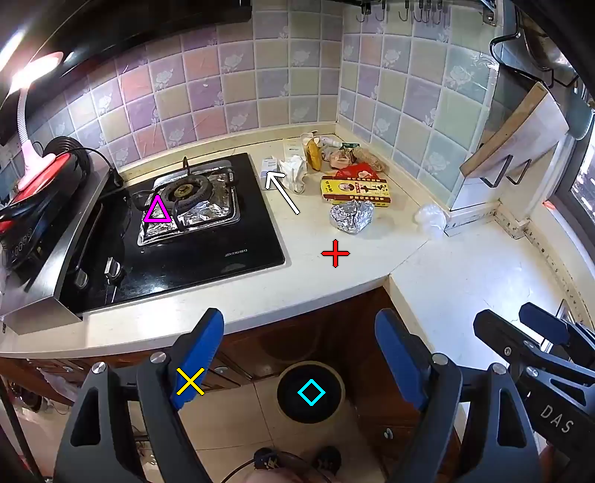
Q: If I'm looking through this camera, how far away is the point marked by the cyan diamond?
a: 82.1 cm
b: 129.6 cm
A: a
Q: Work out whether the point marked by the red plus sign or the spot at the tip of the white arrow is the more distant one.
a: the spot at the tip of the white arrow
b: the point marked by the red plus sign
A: a
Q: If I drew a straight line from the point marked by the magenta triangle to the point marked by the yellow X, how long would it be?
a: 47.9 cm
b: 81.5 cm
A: a
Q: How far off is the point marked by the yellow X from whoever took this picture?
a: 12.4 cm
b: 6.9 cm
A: b
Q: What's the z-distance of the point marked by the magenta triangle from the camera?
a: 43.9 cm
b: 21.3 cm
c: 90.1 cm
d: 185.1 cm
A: a
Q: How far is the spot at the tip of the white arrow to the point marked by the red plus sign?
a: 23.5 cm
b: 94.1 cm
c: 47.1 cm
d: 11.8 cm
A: a
